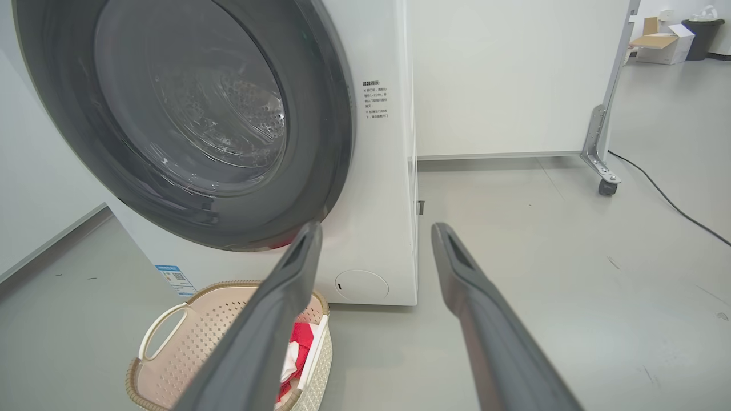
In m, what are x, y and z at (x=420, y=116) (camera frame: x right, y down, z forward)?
(0.187, -0.375, 0.944)

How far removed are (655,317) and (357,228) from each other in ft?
1.96

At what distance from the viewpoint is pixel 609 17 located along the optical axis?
2.286 ft

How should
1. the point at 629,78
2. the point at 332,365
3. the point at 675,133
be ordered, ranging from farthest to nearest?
the point at 629,78 → the point at 675,133 → the point at 332,365

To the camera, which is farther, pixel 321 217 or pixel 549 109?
pixel 549 109

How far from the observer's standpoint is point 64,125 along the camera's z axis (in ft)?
1.30

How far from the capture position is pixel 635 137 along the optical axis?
3.604ft

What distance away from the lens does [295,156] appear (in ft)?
1.26

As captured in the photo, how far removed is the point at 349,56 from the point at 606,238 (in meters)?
0.77

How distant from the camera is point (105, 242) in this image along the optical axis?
102.9 centimetres

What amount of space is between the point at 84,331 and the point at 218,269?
0.45m

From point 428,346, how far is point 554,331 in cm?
24.2

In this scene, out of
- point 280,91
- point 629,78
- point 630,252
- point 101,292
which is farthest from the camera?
point 629,78

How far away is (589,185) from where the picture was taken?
0.88 meters

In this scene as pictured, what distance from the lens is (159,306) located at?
0.71 meters

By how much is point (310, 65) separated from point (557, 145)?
3.106ft

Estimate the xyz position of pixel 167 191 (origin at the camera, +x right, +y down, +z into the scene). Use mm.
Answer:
(-339, -61, 473)

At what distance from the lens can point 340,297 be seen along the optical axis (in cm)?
59.7

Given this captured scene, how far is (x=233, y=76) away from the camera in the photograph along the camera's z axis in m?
0.38

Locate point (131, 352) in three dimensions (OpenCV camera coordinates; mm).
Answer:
(-525, 284, 609)

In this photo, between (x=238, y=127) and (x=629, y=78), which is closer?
(x=238, y=127)

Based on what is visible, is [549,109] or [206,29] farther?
[549,109]

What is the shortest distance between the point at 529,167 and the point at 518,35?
450mm
